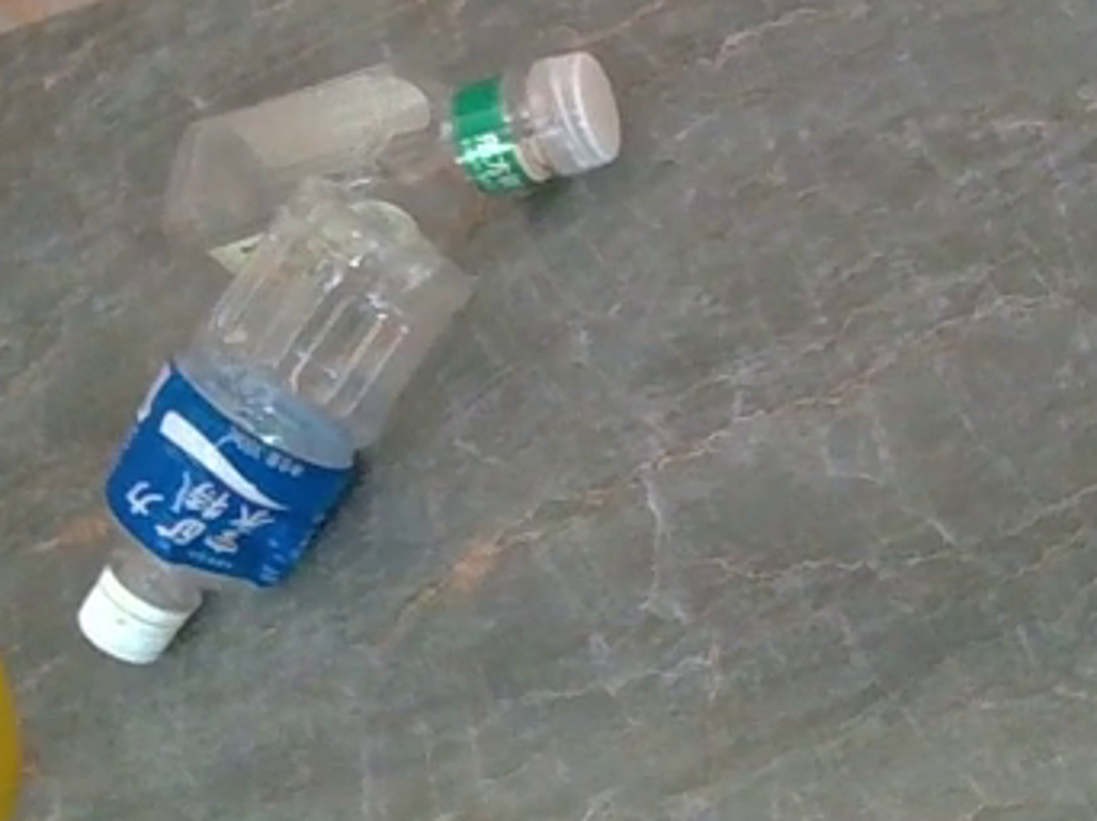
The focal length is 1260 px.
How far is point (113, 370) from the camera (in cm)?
49.8
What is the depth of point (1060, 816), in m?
0.29
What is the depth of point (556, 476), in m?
0.39
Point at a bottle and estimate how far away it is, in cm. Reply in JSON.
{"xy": [251, 424], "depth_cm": 37.6}
